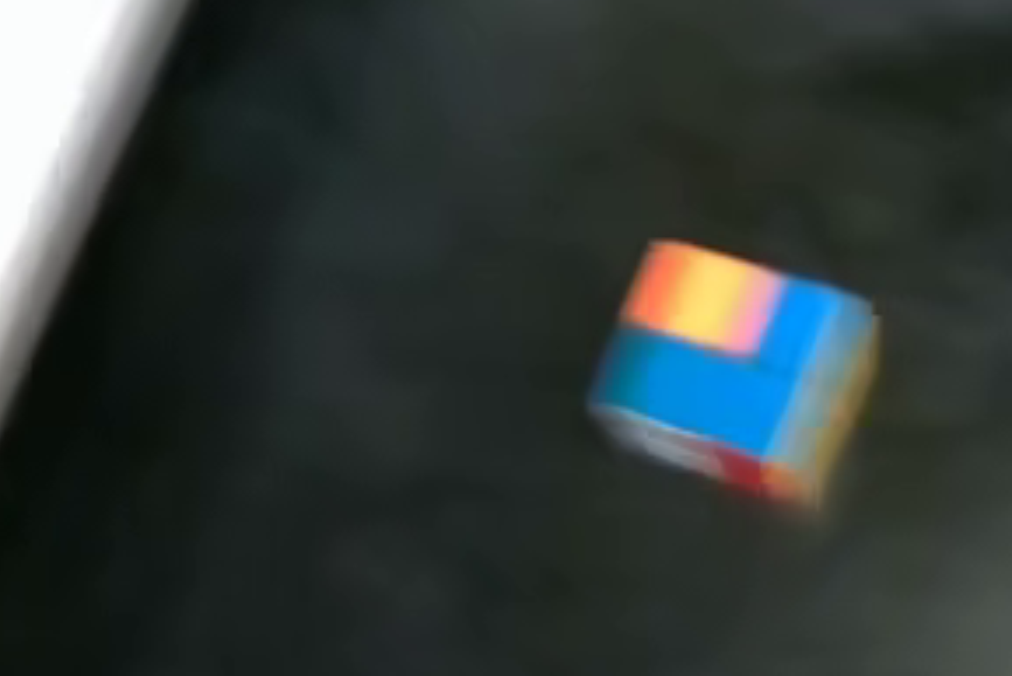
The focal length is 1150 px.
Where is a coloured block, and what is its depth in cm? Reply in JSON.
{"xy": [737, 366], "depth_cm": 31.1}
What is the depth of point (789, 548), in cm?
33.8
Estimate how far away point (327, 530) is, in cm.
39.4
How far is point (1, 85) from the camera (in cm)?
36.8
